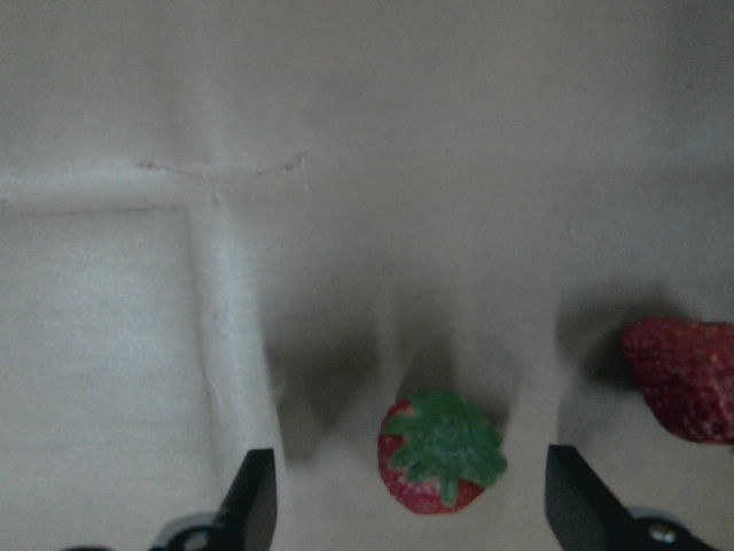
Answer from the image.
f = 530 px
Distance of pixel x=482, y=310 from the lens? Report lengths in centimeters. Pixel x=482, y=310 sits about 14.6 cm away.
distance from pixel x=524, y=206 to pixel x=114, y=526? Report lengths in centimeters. Just about 15.3 cm.
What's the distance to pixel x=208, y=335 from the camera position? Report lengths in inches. It's roughly 5.8 in from the lens.
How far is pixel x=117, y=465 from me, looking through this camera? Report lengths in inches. The camera is 6.1 in from pixel x=117, y=465.
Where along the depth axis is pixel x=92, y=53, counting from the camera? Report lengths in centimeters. Roughly 12.7 cm from the viewpoint.
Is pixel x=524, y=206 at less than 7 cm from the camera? no
